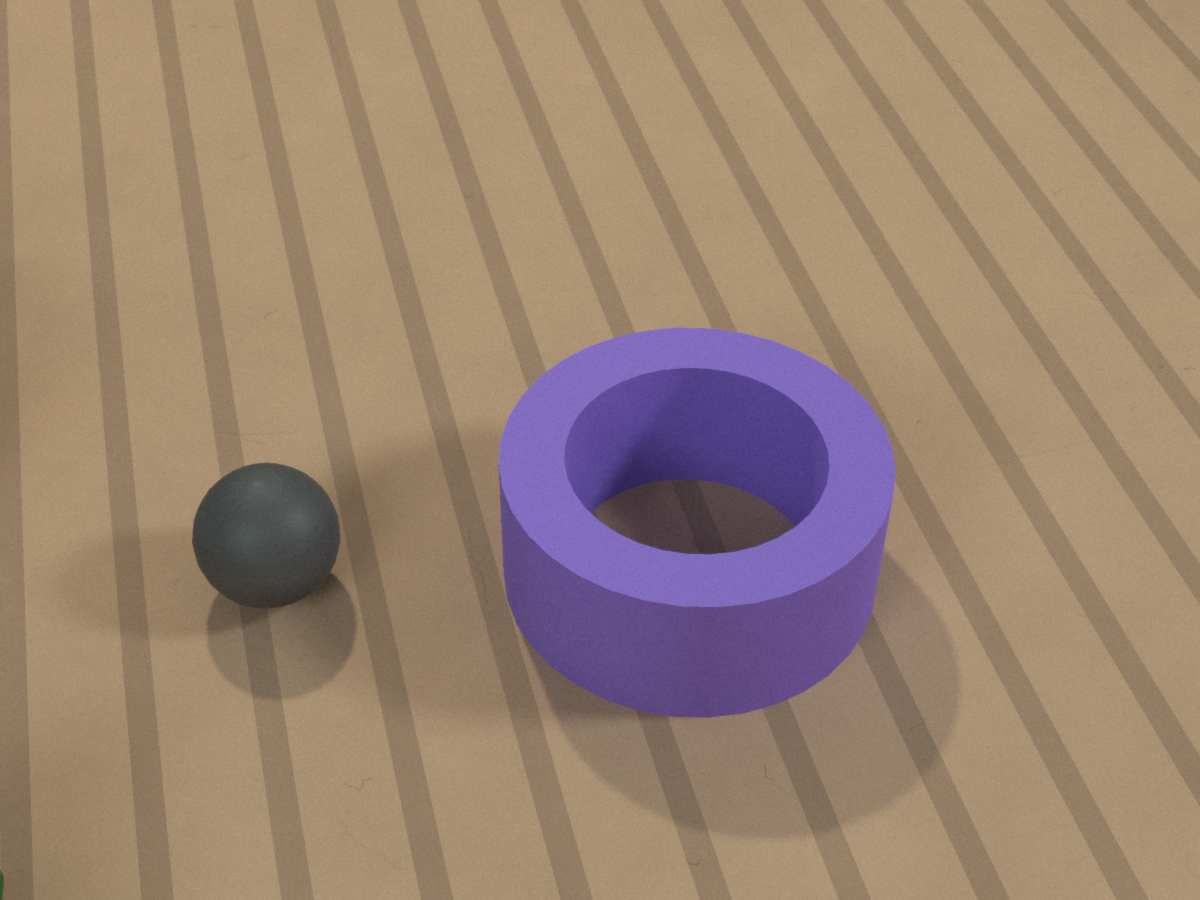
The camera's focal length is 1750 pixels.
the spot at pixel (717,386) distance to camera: 53 centimetres
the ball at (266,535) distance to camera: 49 centimetres
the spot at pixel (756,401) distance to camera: 53 centimetres
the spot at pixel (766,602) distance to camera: 46 centimetres
